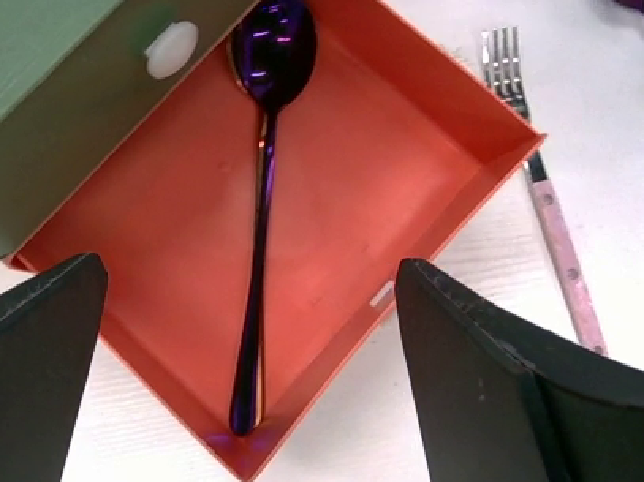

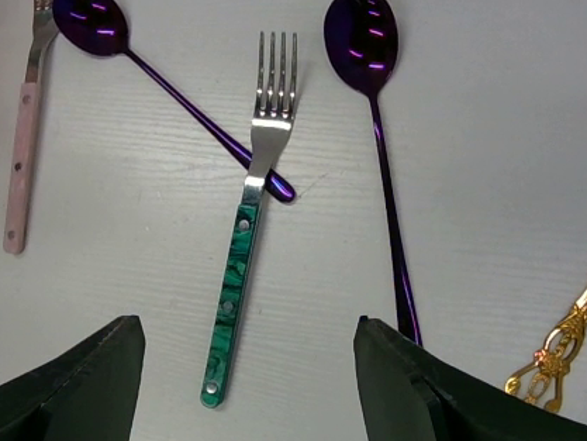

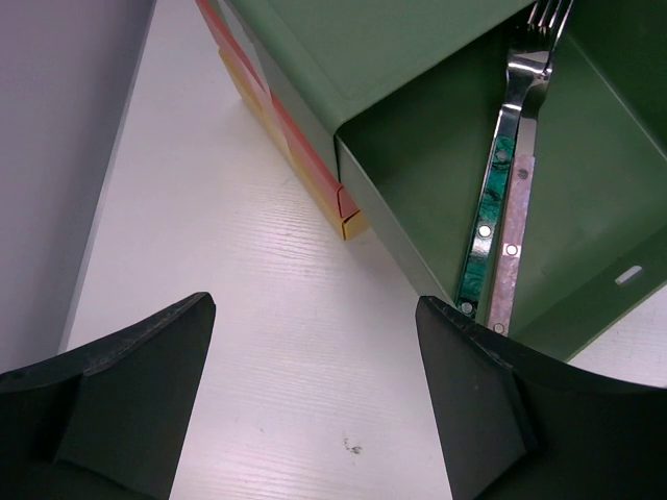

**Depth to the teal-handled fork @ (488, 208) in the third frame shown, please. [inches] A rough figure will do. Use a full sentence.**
The picture puts the teal-handled fork @ (488, 208) in the third frame shown at a depth of 9 in.

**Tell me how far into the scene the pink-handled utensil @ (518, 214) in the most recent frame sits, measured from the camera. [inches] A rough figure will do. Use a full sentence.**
Along the camera's viewing axis, the pink-handled utensil @ (518, 214) in the most recent frame is 9 in out.

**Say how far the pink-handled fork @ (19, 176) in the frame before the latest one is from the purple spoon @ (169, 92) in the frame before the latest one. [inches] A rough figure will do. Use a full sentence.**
The Euclidean distance from the pink-handled fork @ (19, 176) in the frame before the latest one to the purple spoon @ (169, 92) in the frame before the latest one measures 5 in.

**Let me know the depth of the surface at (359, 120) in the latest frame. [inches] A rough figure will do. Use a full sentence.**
The depth at the surface at (359, 120) in the latest frame is 10 in.

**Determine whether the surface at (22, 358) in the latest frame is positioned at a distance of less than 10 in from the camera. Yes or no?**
no

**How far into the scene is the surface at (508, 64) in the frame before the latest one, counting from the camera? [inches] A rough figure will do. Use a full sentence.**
Looking through the camera, the surface at (508, 64) in the frame before the latest one is about 12 in away.

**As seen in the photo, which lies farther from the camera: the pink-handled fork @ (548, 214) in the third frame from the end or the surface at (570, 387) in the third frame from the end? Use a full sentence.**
As for the pink-handled fork @ (548, 214) in the third frame from the end and the surface at (570, 387) in the third frame from the end, the farther away is the pink-handled fork @ (548, 214) in the third frame from the end.

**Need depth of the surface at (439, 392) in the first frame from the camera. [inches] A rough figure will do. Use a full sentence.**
As far as I can tell, the surface at (439, 392) in the first frame is 5 in from the camera.

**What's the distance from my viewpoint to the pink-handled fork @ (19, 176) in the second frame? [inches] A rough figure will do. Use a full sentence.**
The pink-handled fork @ (19, 176) in the second frame has a depth from the camera of 14 in.

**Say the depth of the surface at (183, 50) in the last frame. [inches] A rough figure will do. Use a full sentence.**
The surface at (183, 50) in the last frame is at a depth of 18 in.

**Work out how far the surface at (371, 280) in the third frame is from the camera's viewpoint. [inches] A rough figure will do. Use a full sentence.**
From where the picture was taken, the surface at (371, 280) in the third frame is about 15 in away.

